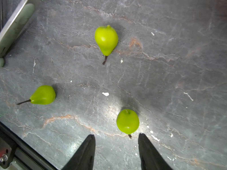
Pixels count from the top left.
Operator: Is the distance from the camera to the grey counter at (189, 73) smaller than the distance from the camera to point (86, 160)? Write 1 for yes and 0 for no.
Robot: 0
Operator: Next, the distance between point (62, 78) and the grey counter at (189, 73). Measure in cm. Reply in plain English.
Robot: Straight-line distance, point (62, 78) to the grey counter at (189, 73): 19.4 centimeters.
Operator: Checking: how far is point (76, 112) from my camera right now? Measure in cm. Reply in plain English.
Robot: The camera is separated from point (76, 112) by 17.3 centimeters.
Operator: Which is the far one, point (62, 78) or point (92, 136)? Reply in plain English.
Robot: Of point (62, 78) and point (92, 136), the camera is farther from point (62, 78).
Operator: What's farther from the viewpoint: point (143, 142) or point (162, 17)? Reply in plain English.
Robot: Given point (143, 142) and point (162, 17), the farther one from the lens is point (162, 17).
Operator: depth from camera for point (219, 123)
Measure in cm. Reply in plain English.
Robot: The distance from the camera to point (219, 123) comes out to 12.0 centimeters.
